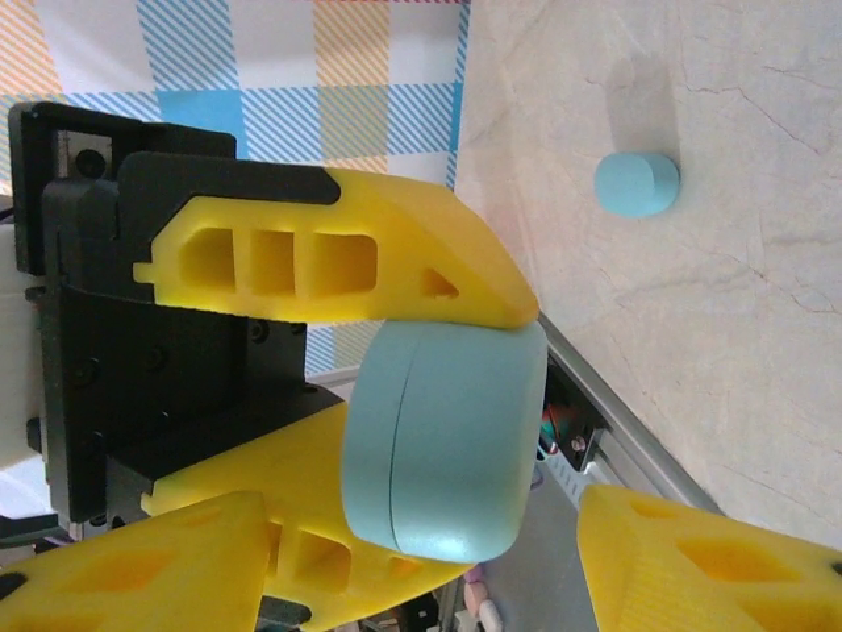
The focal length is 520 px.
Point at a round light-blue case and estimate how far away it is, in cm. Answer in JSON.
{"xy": [447, 441], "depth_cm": 7.2}
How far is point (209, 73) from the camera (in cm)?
56.0
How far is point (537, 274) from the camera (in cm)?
50.9
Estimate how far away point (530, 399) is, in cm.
7.6
